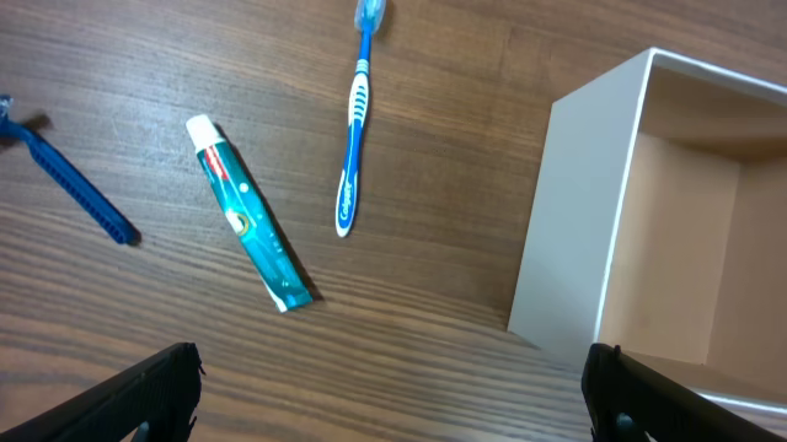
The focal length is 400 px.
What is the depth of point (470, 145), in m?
0.308
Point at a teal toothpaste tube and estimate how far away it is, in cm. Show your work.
Position in the image: (239, 198)
Endpoints: (194, 117), (297, 305)
Apparent size = √((297 - 194)² + (305 - 117)²) = 214 px
Actual size ≈ 14.4 cm
Distance = focal length · actual size / apparent size = 400 · 14.4 / 214 = 26.9 cm
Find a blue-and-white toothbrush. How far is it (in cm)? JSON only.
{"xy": [346, 197], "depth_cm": 28.3}
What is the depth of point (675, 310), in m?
0.330
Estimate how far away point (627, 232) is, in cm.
32.5
